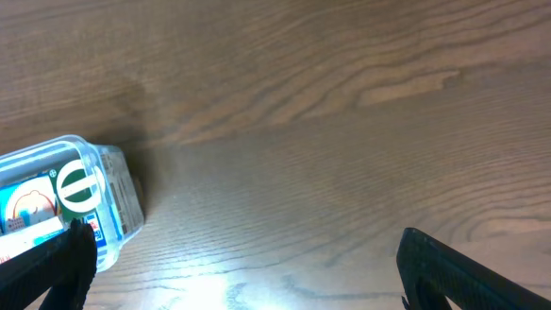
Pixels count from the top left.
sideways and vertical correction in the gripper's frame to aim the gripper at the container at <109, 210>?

13.5 centimetres left; 11.7 centimetres down

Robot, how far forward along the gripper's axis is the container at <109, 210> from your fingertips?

~17.1 centimetres

